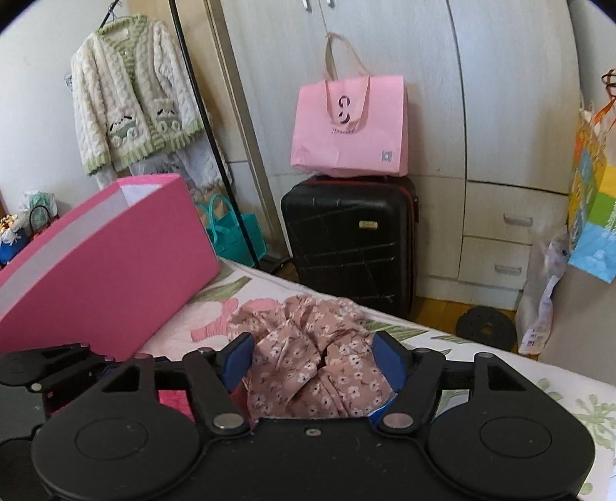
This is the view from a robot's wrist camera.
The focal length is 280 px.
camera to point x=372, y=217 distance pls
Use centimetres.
67.5 cm
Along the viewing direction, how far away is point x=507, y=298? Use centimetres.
86.6 cm
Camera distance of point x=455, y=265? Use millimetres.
898 mm
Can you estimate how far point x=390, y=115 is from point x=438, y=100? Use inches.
6.6 in
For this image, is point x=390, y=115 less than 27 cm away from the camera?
nope
